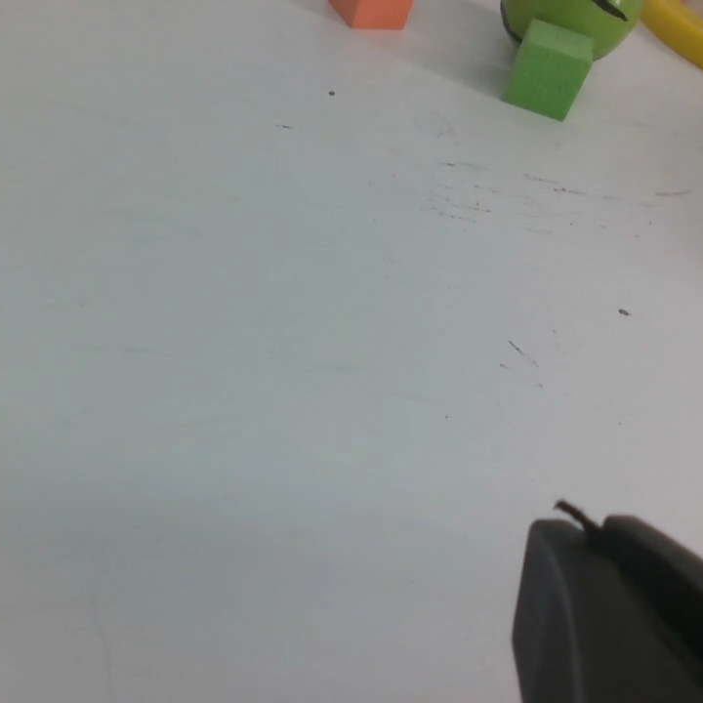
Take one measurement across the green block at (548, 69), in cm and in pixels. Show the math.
Physical size ≈ 3.5 cm
Edge pixels: (516, 59), (582, 81)
Apparent size = √((582 - 516)² + (81 - 59)²) = 70 px
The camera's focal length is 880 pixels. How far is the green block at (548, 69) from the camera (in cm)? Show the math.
Distance from the camera = focal length · physical size / apparent size = 880 · 3.5 / 70 = 44.0 cm
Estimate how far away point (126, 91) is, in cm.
40.0
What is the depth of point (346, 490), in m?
0.26
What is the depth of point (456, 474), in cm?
27.7
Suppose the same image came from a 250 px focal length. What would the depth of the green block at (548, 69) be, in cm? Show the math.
Distance from the camera = focal length · physical size / apparent size = 250 · 3.5 / 70 = 12.5 cm
